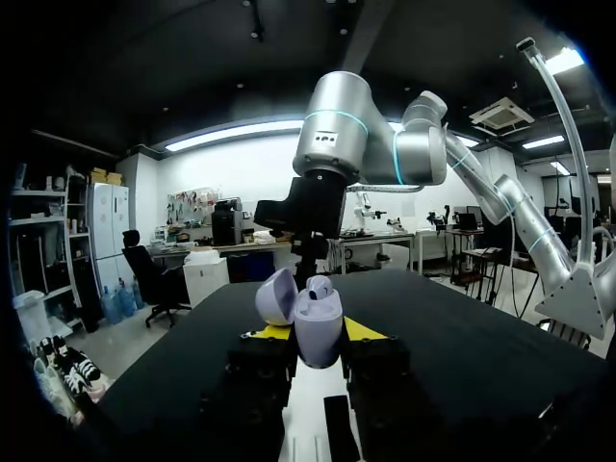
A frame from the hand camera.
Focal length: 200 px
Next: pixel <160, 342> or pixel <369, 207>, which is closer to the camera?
pixel <160, 342>
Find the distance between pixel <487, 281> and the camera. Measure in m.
2.3 m
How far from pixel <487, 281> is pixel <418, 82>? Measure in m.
3.4 m
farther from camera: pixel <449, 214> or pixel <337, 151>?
pixel <449, 214>
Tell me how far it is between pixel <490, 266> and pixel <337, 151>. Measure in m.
4.1 m
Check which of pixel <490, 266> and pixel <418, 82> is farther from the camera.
pixel <490, 266>
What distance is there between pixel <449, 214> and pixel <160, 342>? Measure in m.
4.1 m
